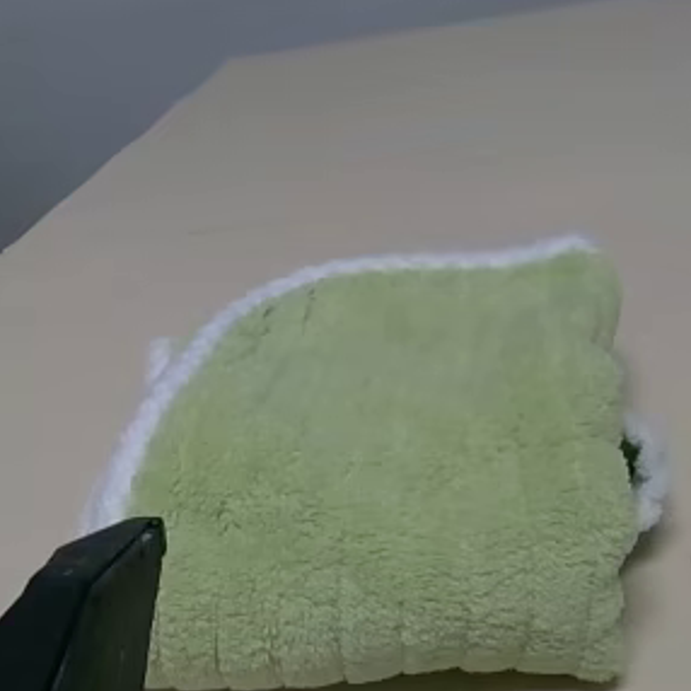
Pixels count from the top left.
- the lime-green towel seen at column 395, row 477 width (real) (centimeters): 13.2
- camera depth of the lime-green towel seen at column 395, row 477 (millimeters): 205
